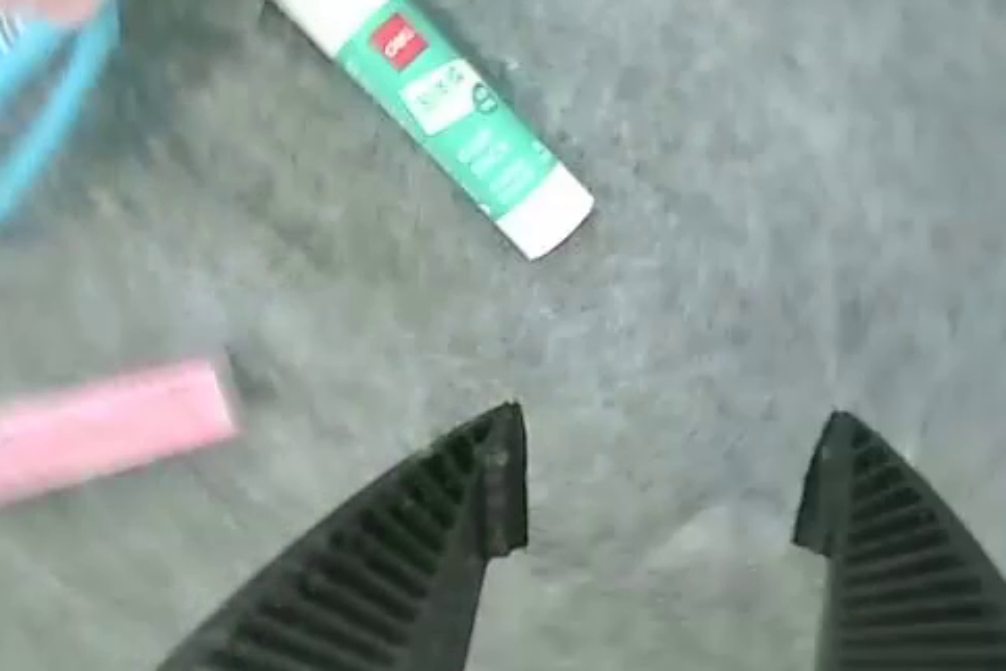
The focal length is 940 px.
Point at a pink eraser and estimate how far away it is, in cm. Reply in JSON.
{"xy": [32, 444], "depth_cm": 18.6}
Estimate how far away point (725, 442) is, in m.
0.233
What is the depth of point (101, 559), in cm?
20.8
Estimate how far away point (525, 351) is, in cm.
22.0
